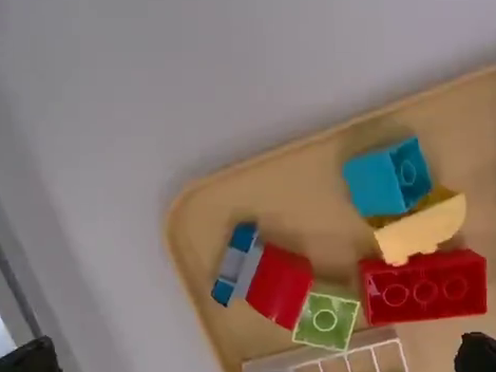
(1) To put the red block at 442,283 dead centre, is aiming the camera a bit more to the left the correct fix?
Solution: no
(2) Sweeping your eyes across from the right edge, would the curved pale yellow block at 433,222 be seen after or before the midpoint?
Solution: before
